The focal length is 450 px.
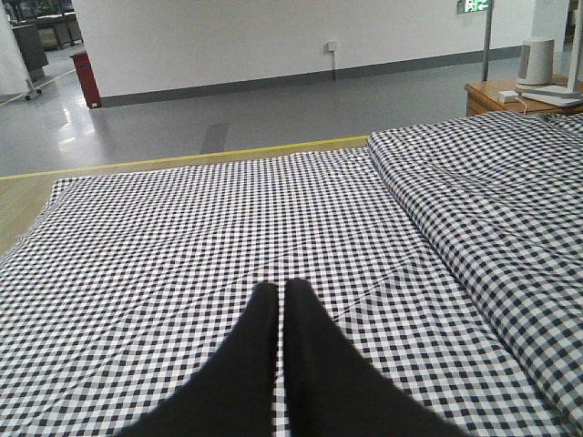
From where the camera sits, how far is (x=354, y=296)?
795 millimetres

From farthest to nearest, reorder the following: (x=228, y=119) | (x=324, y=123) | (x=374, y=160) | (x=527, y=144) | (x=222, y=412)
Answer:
(x=228, y=119) > (x=324, y=123) > (x=374, y=160) > (x=527, y=144) > (x=222, y=412)

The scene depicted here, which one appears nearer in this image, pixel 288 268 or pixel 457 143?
pixel 288 268

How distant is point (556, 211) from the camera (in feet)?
2.71

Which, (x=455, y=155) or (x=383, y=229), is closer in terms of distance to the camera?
(x=383, y=229)

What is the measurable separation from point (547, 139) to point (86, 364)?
1107 mm

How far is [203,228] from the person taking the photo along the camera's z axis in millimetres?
1079

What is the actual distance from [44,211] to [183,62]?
3.40m

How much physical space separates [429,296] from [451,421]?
0.783 ft

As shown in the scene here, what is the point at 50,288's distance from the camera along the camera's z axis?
910 mm

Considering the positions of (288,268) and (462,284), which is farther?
(288,268)

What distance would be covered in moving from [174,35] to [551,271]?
4.17 meters

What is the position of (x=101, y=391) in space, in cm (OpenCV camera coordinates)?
(-26.1, 27.8, 66.0)

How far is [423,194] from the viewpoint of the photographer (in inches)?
39.01

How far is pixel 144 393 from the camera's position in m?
0.65

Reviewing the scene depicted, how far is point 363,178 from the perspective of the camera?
123.0cm

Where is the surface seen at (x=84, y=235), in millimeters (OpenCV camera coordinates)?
(-478, 87, 1101)

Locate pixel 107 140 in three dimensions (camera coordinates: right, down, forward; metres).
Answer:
(-1.375, -0.467, 3.595)

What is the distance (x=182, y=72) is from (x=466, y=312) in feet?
13.60

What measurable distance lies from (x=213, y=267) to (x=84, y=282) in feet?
0.85

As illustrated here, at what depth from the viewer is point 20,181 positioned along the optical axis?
3.07 m

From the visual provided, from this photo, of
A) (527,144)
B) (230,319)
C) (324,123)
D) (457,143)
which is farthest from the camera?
(324,123)

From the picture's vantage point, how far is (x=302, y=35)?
14.074 feet
